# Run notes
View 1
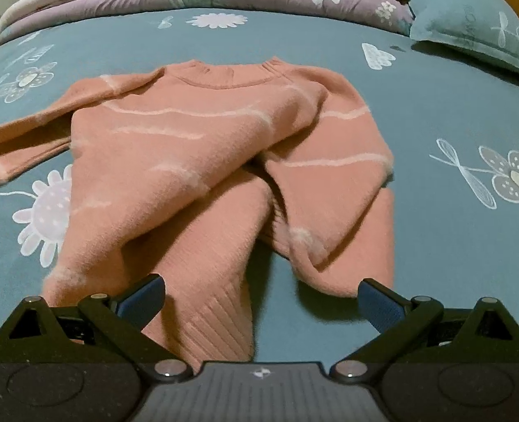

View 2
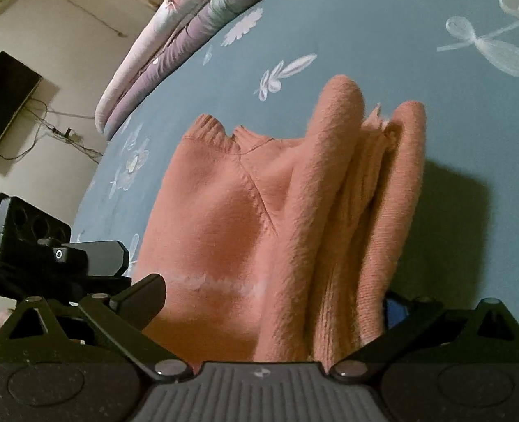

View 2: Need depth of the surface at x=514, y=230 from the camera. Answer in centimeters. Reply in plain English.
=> Estimated at 13.7 centimeters.
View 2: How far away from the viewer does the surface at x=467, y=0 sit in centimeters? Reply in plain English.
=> The surface at x=467, y=0 sits about 21.9 centimeters away.
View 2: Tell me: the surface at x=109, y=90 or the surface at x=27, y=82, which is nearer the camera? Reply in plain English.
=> the surface at x=109, y=90
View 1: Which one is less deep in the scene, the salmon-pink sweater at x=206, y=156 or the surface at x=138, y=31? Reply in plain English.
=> I'd say the salmon-pink sweater at x=206, y=156.
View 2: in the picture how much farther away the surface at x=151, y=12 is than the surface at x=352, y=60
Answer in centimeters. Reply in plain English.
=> I'd say 193.2 centimeters.
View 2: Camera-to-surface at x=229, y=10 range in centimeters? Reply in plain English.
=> Approximately 76.2 centimeters.
